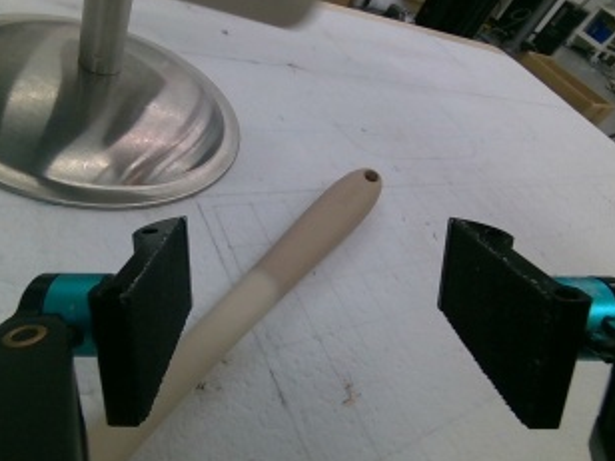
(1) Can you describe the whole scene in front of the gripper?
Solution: A scuffed white work surface fills most of the view, with a long beige handle that has a hole near its end lying between two black gripper fingers. A round, shiny metal base with a post rising from it stands at the upper left. Part of a cluttered room is visible in the background at the upper right.
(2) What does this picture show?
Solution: It shows a robot gripper's view of a beige handle lying on a marked white table near a shiny metal stand.
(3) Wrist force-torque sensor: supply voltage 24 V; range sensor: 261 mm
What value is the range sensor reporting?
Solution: 261 mm
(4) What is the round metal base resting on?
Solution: The round metal base is resting on the white tabletop.
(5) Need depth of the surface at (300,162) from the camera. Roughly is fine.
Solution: 24 cm
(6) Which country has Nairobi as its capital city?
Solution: Nairobi is the capital of Kenya.
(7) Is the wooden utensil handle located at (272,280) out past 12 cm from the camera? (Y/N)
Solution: Y
